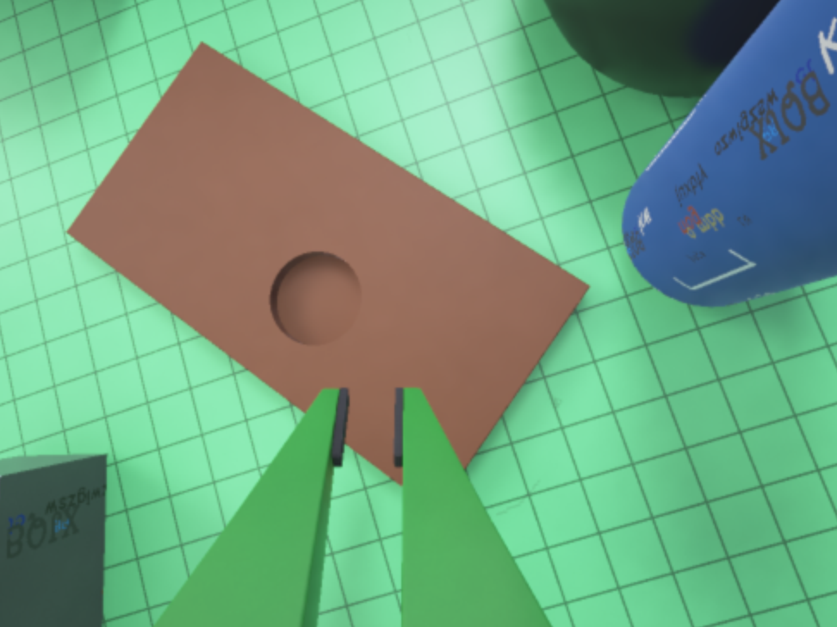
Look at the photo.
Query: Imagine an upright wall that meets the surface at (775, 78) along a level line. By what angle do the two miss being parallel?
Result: 0°
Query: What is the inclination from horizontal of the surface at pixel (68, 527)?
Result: 90°
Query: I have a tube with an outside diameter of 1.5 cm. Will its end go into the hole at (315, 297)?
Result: yes
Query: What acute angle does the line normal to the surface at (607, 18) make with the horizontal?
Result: 6°
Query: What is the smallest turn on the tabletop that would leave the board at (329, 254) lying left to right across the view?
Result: 35°
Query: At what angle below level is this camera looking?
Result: 81°
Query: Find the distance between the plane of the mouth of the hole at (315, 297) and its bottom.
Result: 0.7 cm
